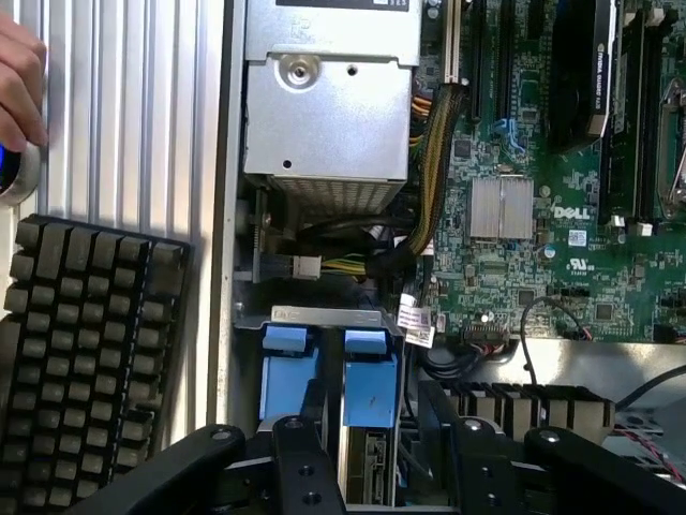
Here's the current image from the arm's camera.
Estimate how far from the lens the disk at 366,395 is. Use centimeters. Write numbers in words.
seventeen centimetres
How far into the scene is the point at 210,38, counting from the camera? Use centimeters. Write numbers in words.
thirty-three centimetres
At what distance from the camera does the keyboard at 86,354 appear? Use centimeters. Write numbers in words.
thirty centimetres
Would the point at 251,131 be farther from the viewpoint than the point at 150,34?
no
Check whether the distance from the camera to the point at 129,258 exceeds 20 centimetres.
yes
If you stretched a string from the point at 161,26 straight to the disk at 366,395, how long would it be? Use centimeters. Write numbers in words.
thirty-three centimetres
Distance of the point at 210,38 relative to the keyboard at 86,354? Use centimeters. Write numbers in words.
twenty-six centimetres
